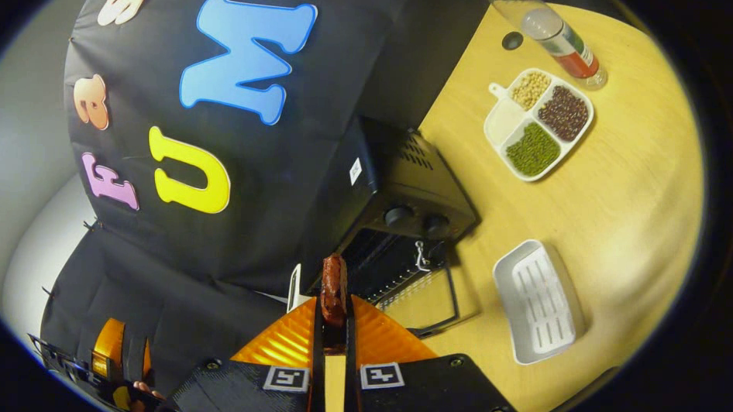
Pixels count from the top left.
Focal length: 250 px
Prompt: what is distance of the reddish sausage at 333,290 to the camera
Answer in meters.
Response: Roughly 0.115m from the viewpoint.

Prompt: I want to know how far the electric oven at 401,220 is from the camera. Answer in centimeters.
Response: Depth: 30.1cm.

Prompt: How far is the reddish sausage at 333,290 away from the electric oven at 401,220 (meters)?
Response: They're about 0.197m apart.

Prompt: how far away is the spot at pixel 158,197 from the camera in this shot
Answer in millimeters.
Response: I'd say 645mm.

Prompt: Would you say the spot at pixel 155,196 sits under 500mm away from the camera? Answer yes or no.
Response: No.

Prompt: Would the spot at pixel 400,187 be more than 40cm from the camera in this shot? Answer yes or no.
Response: No.

